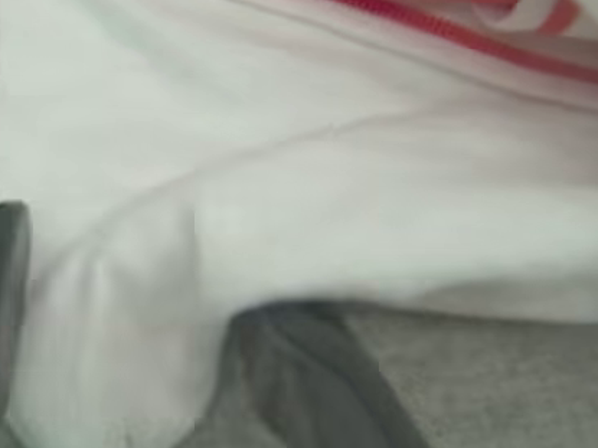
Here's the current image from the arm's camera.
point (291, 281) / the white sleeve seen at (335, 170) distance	1.8 centimeters
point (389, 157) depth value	10.6 centimeters
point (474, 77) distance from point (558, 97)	1.2 centimeters
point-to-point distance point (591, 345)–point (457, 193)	3.3 centimeters
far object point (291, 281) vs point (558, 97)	point (558, 97)
